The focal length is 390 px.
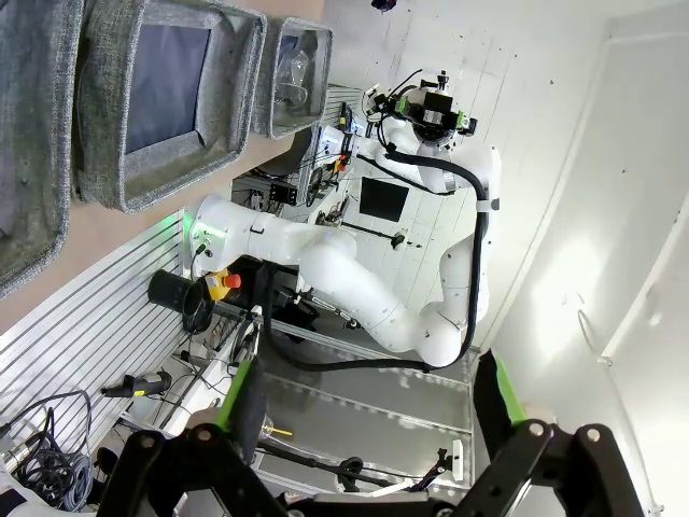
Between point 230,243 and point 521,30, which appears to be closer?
point 230,243

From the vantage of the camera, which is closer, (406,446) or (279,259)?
(279,259)

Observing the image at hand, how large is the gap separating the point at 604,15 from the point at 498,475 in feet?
12.710

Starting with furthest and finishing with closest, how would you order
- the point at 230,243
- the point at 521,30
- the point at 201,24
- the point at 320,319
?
the point at 320,319
the point at 521,30
the point at 230,243
the point at 201,24

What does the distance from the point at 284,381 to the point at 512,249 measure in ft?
8.087

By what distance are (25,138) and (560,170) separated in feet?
12.221

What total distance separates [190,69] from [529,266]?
3781mm

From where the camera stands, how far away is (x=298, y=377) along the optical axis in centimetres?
323.4

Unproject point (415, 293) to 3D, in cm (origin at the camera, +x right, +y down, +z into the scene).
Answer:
(69.4, 30.1, 406.2)

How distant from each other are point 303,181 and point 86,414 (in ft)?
5.010

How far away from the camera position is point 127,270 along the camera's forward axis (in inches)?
27.03

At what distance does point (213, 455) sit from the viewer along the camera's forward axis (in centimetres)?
8.8

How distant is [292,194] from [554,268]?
2.319 metres

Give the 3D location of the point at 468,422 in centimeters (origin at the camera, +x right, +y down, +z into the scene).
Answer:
(106.7, 140.5, 317.7)

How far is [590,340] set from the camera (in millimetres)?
2084

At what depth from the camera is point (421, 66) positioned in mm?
3022

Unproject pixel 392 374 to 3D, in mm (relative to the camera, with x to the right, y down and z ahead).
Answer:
(409, 1029, 3564)

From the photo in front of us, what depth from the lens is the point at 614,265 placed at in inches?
82.00

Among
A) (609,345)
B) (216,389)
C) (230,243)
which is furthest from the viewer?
(609,345)

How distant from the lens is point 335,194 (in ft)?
7.834

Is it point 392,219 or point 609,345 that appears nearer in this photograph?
point 609,345

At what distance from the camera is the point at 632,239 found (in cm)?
192.2

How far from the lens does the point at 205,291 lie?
1027 millimetres
